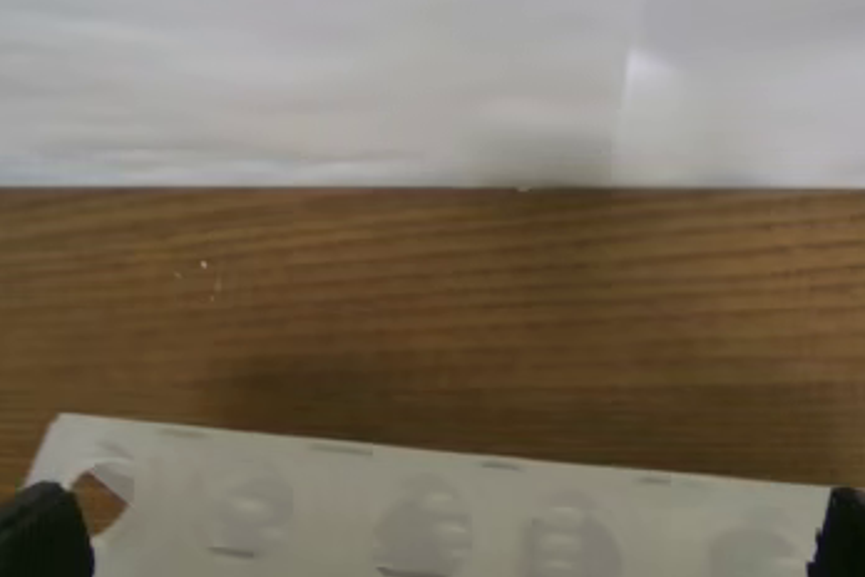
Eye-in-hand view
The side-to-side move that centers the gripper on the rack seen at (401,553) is 0.4 inches to the left.
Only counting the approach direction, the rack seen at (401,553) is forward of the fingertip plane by 0.9 inches.
